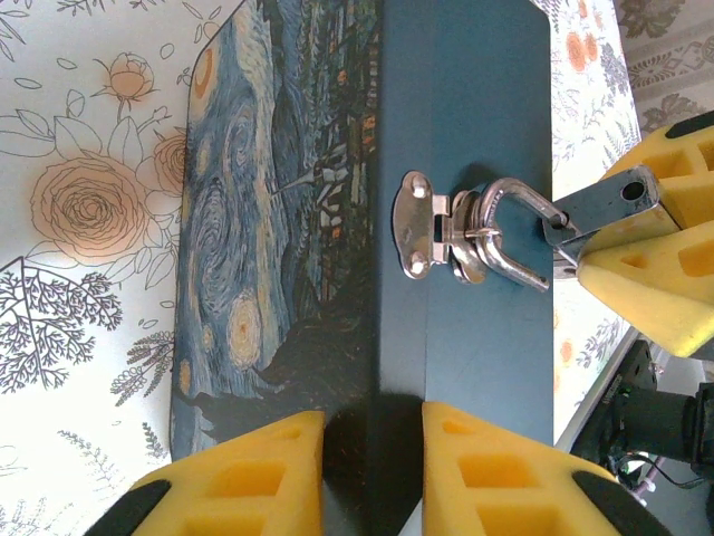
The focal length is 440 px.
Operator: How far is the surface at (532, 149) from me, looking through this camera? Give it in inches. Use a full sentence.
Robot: The surface at (532, 149) sits 5.0 in from the camera.
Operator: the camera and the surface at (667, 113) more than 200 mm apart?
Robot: Yes.
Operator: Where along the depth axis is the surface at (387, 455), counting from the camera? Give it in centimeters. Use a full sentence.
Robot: Along the camera's viewing axis, the surface at (387, 455) is 8.1 cm out.
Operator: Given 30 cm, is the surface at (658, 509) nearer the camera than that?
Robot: No.
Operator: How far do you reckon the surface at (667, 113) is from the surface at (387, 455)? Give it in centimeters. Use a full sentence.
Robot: The surface at (667, 113) and the surface at (387, 455) sit about 67.4 cm from each other.
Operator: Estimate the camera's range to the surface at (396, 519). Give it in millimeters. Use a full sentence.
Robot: The z-distance from the camera to the surface at (396, 519) is 81 mm.
